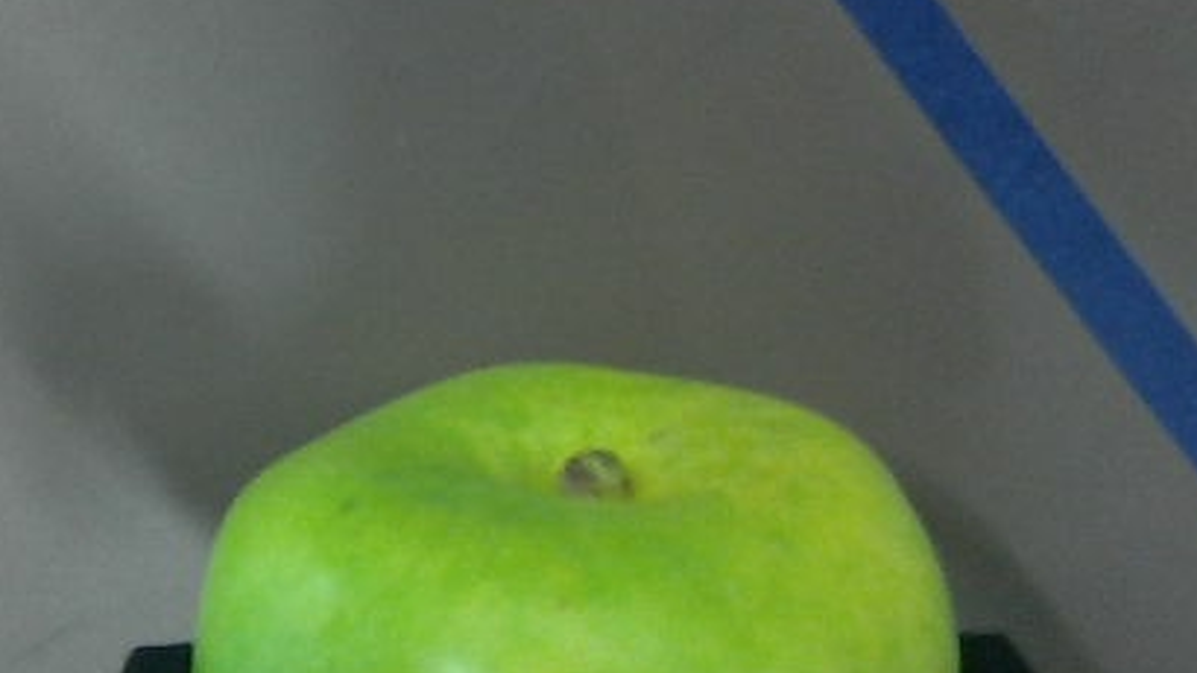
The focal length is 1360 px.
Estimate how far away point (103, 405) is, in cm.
18.1
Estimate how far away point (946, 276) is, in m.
0.175
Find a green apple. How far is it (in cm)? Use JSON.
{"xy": [560, 630], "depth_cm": 12.3}
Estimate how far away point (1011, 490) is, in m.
0.177
